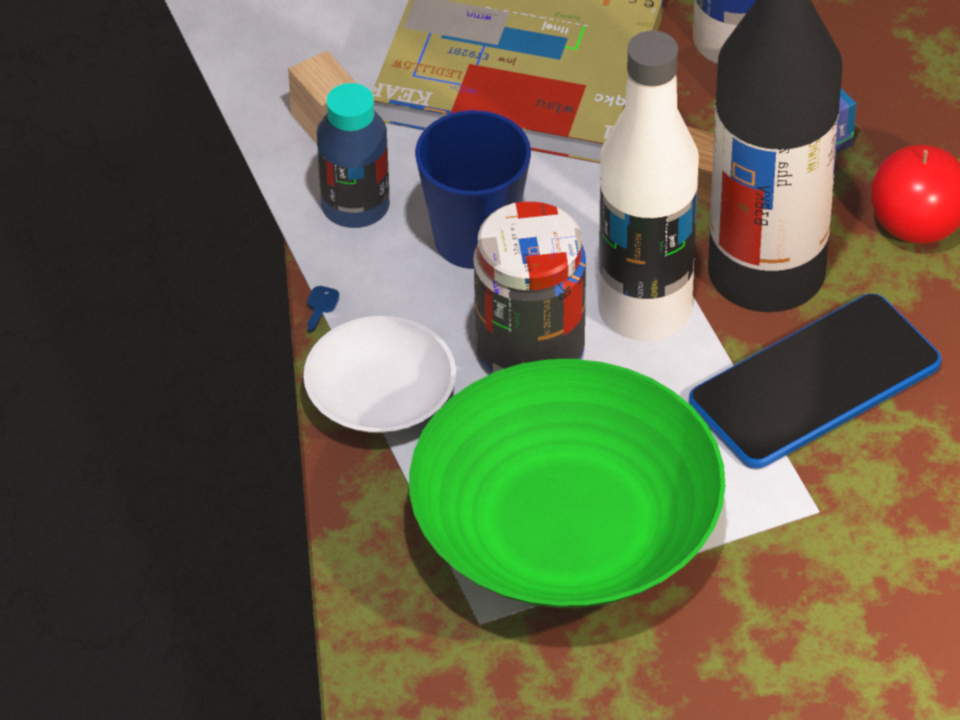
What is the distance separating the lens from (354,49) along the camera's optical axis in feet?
8.870

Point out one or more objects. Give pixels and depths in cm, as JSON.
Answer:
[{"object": "bowl", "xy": [379, 374], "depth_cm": 251.0}, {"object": "phone", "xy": [814, 380], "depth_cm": 249.7}]

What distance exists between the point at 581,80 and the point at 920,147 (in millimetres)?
239

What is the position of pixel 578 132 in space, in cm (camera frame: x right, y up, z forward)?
(6.5, 14.9, 262.3)

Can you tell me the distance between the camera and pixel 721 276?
2545 millimetres

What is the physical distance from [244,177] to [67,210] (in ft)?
0.531

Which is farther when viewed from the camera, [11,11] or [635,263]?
[11,11]

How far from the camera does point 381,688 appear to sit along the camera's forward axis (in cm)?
235.9

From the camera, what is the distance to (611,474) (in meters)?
2.455

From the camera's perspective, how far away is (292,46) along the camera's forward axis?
2706 millimetres

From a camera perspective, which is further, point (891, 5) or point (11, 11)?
point (11, 11)

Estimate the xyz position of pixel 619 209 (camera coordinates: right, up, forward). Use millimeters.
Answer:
(85, 92, 2447)

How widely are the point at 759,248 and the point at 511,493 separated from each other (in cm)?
22.4

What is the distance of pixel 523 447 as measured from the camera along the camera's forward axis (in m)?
2.466

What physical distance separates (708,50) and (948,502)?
406 mm

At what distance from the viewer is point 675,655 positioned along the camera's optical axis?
2.372 metres

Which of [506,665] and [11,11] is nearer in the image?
[506,665]

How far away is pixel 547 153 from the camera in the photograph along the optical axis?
2.638 m
